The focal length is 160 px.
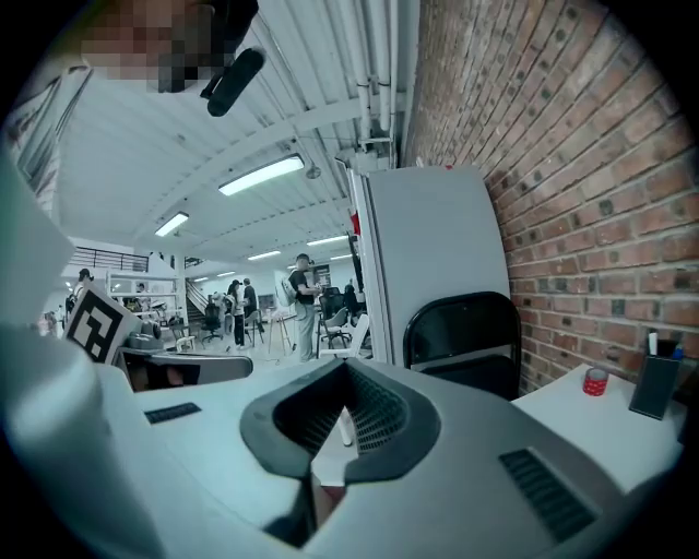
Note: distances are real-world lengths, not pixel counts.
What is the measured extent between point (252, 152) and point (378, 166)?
5.448 ft

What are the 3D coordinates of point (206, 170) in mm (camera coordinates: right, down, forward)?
(-1994, -1527, 1710)

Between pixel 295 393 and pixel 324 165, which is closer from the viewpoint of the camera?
pixel 295 393

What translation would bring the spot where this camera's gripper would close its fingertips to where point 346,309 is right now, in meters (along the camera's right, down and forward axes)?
(0.022, 0.517, 2.757)

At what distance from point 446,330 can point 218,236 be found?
5153mm

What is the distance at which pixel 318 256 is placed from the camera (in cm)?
451.2

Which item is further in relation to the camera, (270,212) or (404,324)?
(270,212)

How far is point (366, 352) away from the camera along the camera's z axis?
2.540 m

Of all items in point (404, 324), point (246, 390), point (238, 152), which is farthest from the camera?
point (238, 152)

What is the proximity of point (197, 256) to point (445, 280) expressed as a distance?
6.271 m

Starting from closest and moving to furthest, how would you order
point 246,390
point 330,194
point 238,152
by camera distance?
point 246,390
point 238,152
point 330,194

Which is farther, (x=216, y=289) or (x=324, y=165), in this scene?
(x=216, y=289)

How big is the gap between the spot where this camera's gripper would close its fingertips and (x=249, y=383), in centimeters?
5.8

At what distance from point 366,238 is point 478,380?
0.658m

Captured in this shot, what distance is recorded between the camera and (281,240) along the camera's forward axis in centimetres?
449.9

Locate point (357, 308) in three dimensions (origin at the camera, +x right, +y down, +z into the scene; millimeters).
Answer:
(221, 592, 3074)

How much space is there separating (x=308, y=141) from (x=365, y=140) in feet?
2.613

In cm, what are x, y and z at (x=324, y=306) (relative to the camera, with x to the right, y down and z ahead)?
(-41.1, 57.3, 319.5)

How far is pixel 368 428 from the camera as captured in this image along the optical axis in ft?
0.247

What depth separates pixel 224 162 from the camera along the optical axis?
165.8 cm

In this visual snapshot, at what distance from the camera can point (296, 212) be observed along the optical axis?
351.1 centimetres

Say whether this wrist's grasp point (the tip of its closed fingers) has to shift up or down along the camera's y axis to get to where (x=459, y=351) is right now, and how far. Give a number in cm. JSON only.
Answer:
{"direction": "down", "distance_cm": 19.0}

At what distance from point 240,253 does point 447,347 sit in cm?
554.3

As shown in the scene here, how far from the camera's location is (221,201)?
2659mm

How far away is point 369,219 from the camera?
600 mm

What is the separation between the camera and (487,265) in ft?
1.660

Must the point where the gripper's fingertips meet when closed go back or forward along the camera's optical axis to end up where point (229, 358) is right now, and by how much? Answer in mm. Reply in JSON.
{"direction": "forward", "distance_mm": 26}
